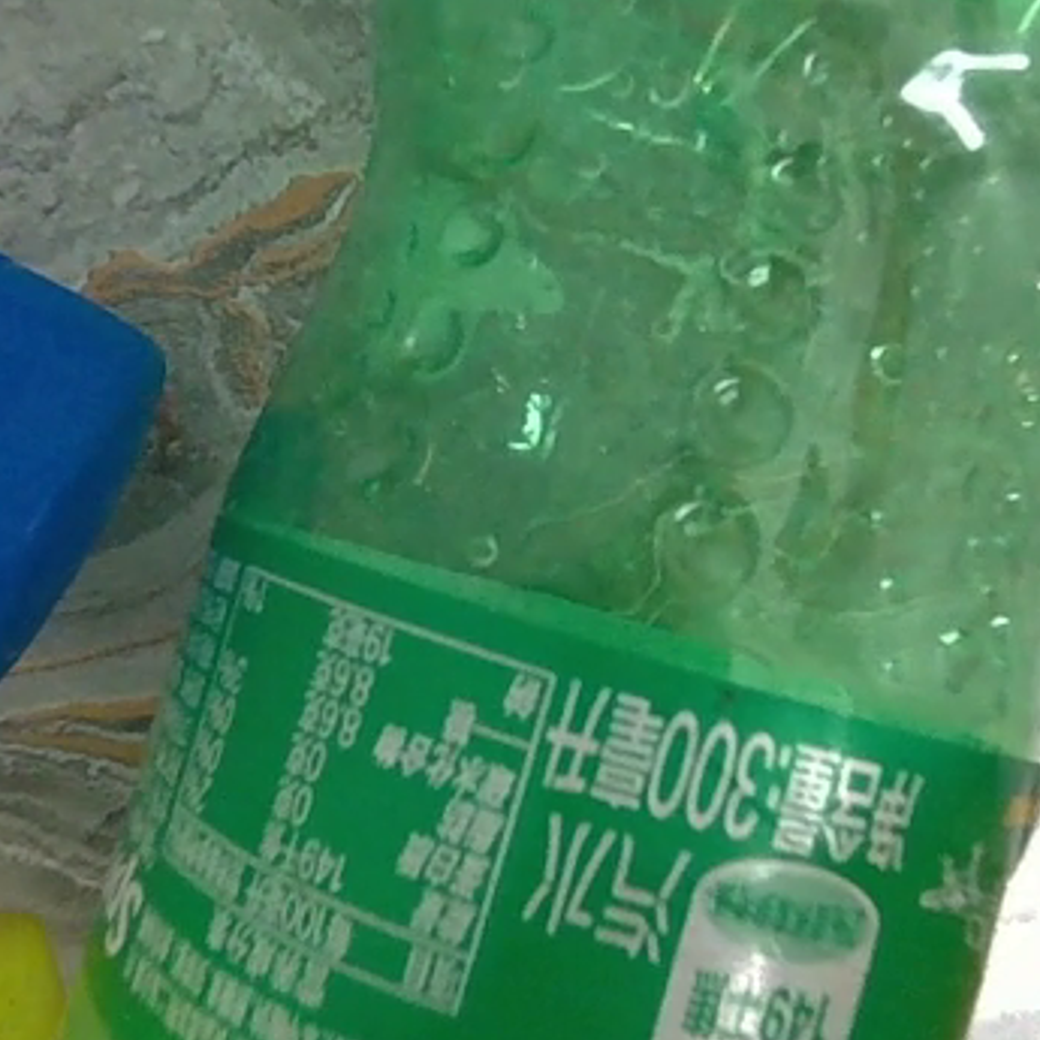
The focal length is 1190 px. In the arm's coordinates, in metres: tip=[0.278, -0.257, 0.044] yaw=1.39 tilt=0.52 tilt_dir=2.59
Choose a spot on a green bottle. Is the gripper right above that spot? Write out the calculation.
Green bottle: pixel (734, 559)
Where the gripper would land: (583, 974)
Offset right in the image ≈ 0.000 m
Offset up in the image ≈ 0.033 m
Image right, in the arm's axes = (cos(yaw), sin(yaw)) = (cos(1.39), sin(1.39)) = (0.180, 0.984)
Image up, in the arm's axes = (-sin(yaw), cos(yaw)) = (-0.984, 0.180)
Move = offset right × image right + offset up × image up = 0.000 × (0.180, 0.984) + 0.033 × (-0.984, 0.180) = (-0.032, 0.006) m
New position = tip + move = (0.278, -0.257) + (-0.032, 0.006) = (0.246, -0.251) m
Length of the move = √((-0.032)² + 0.006²) = 0.033 m
Lined up (within 0.02 m)? 0.033 ≥ 0.02, so no
